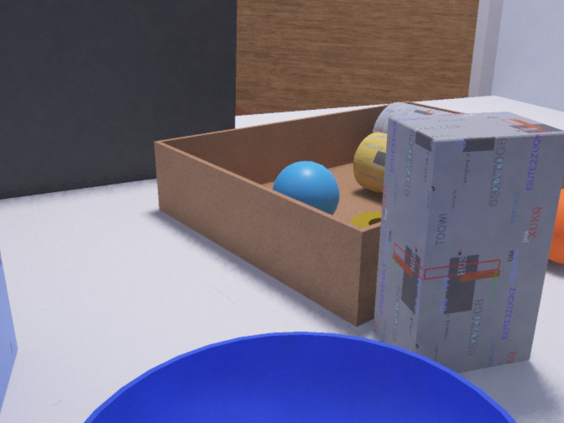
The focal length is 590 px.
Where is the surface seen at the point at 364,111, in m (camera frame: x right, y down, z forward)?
(0.111, -0.135, 0.795)

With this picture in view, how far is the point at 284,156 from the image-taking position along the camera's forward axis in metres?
0.730

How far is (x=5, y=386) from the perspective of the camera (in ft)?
1.190

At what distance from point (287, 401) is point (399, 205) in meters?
0.135

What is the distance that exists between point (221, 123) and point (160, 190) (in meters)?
0.159

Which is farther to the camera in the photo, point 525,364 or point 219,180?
point 219,180

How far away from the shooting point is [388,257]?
38.7 cm

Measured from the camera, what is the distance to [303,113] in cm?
112.2

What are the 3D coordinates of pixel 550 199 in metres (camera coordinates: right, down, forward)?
(0.160, -0.007, 0.346)

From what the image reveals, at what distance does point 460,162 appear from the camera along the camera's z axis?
32.1 centimetres

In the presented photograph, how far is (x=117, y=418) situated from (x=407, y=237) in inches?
7.44

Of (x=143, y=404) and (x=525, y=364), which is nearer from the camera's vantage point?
(x=143, y=404)

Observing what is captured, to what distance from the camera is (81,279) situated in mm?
497

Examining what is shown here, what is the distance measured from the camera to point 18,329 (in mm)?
428

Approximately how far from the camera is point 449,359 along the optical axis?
0.370 metres

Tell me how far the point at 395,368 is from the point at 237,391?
0.082 metres
